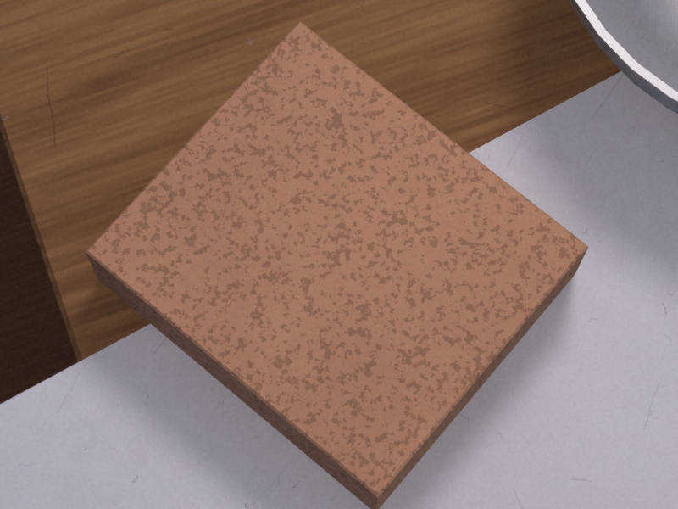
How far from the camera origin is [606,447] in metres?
0.581

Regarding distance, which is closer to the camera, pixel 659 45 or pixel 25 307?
pixel 659 45

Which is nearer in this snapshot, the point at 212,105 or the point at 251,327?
the point at 251,327

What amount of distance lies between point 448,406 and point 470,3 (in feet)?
0.546

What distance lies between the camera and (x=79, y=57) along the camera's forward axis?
0.624m

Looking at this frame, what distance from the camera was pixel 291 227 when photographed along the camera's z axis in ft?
1.860

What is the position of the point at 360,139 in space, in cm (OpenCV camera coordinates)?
(0.7, -3.9, 57.6)

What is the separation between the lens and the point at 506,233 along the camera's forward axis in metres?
0.566

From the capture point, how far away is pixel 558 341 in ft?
1.944

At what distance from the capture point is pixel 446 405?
1.802 ft

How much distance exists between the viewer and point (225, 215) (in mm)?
568

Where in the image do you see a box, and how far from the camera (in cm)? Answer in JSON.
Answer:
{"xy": [336, 263], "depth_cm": 56.3}

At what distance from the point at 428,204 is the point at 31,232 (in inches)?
32.70

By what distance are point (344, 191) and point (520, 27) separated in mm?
108

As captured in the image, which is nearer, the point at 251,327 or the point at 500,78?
the point at 251,327

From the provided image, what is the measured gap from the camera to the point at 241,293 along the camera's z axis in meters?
0.560

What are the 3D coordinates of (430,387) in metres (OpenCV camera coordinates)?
(0.030, 0.044, 0.551)

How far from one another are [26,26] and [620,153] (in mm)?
226
